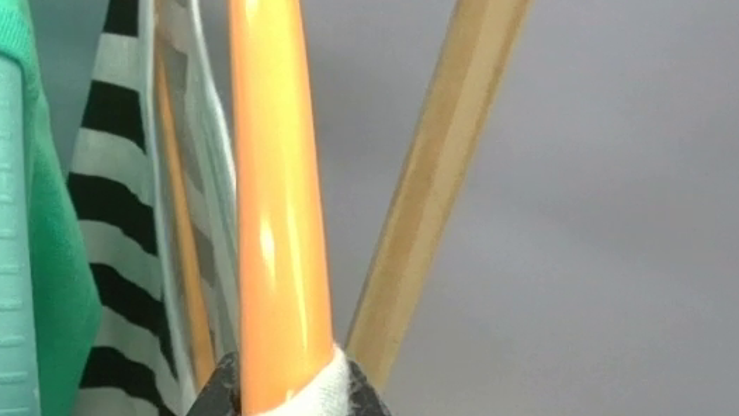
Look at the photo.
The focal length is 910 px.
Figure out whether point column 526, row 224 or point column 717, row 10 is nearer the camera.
point column 717, row 10
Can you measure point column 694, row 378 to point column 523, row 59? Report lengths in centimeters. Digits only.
20.4
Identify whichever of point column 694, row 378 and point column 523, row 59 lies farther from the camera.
point column 694, row 378
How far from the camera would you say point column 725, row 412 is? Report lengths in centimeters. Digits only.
50.2
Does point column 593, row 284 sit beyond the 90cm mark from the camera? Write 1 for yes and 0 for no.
0
